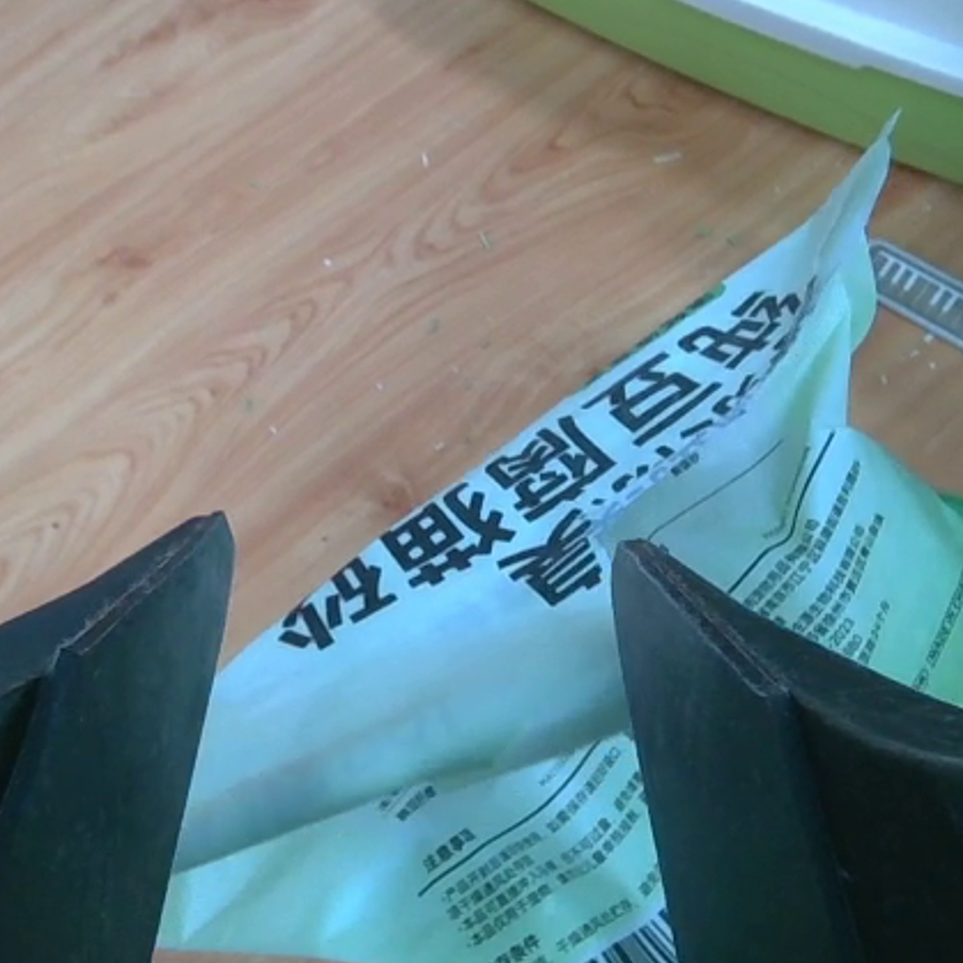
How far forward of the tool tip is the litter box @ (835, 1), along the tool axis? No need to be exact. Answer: Roughly 0.22 m
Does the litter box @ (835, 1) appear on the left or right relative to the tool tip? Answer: Right
